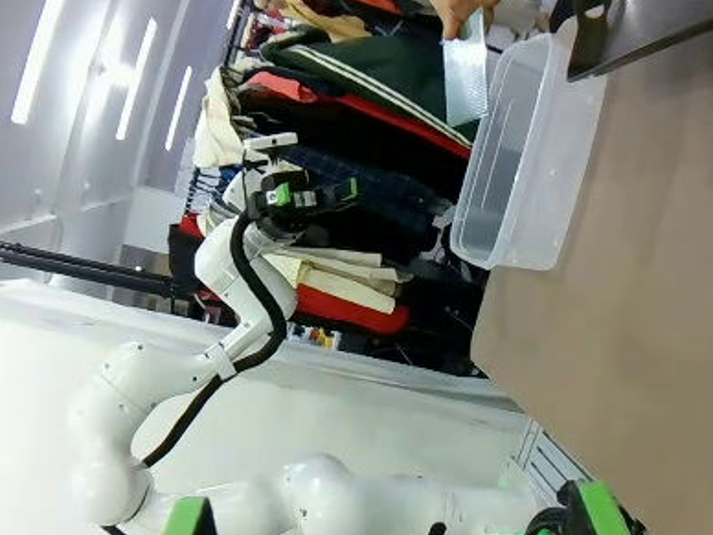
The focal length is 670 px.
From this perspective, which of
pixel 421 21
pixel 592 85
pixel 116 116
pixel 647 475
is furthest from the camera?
pixel 116 116

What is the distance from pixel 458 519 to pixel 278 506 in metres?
0.277

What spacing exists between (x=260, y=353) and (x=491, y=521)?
1.459ft

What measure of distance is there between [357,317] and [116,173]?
426.3cm

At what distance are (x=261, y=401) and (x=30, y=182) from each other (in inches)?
96.09

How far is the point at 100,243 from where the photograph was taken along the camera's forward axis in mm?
5666

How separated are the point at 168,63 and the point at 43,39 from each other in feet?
11.628

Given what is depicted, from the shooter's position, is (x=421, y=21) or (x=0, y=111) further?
(x=421, y=21)

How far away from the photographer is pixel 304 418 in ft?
6.716

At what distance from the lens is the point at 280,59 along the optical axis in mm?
1991

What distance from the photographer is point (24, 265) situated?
2.186 m

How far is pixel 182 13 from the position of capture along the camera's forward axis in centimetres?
640.2

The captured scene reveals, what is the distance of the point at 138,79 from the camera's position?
5490 millimetres

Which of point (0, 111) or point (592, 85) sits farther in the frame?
point (0, 111)

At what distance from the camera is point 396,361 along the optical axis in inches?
103.94

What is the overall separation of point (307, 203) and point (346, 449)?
52.97 inches

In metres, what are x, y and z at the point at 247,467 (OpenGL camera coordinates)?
(-0.356, -0.640, -2.047)

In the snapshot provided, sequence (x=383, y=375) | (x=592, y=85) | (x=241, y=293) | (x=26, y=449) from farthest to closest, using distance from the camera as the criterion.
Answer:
(x=383, y=375)
(x=26, y=449)
(x=241, y=293)
(x=592, y=85)

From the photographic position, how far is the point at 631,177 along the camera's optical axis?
738 millimetres

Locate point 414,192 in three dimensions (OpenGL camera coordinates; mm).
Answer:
(179, 236, -2053)

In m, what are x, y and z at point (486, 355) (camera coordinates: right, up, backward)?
(0.208, -0.141, -1.044)

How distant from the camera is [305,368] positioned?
2.194m

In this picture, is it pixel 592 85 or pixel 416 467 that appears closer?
pixel 592 85
